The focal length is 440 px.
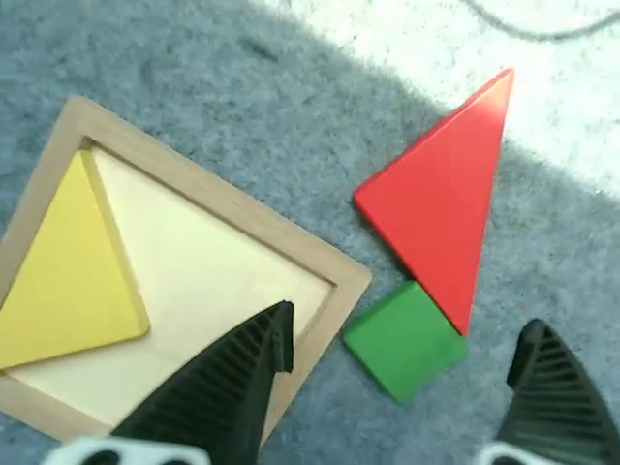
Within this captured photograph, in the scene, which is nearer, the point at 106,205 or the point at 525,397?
the point at 525,397

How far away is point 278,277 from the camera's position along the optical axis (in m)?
0.167

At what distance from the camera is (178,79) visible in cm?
15.5

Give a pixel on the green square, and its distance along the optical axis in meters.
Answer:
[405,340], 0.165 meters

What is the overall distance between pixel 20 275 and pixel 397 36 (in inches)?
6.29

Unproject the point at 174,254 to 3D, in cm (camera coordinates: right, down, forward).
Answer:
(-5.5, 0.8, 16.4)

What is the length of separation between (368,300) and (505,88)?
91 mm

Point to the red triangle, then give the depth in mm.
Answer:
(440, 193), 154 mm

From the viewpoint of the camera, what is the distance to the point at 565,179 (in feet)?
0.538

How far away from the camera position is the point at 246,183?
16.3 cm

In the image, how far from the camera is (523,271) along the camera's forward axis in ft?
0.563

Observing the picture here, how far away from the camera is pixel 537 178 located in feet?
0.537

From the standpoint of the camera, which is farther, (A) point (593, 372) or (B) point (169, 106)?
(A) point (593, 372)

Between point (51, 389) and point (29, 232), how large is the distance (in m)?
0.067

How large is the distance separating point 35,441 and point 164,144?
13.9 cm

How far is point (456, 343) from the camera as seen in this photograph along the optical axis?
16.6 cm

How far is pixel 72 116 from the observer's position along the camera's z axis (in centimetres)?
14.8

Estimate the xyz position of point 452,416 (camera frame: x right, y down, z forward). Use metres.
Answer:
(0.055, 0.077, 0.185)

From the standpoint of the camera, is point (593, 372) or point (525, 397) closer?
point (525, 397)
